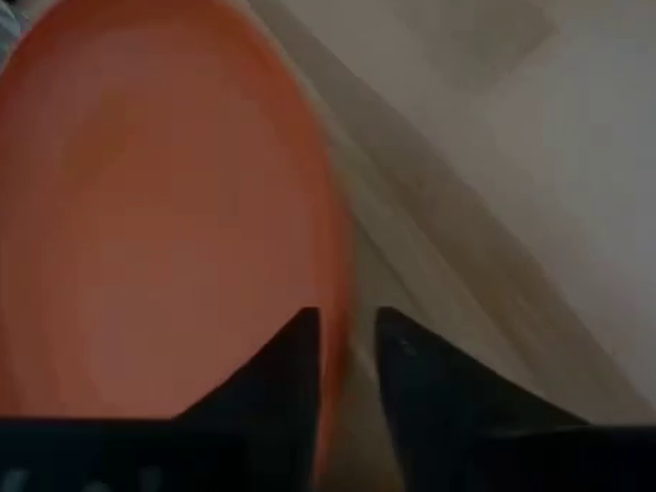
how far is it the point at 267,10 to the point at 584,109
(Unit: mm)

Around 153 mm, point to point.

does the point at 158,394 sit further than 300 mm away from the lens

no

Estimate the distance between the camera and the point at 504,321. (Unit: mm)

188 mm or so.

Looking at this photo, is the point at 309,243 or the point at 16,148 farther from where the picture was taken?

Probably the point at 16,148.

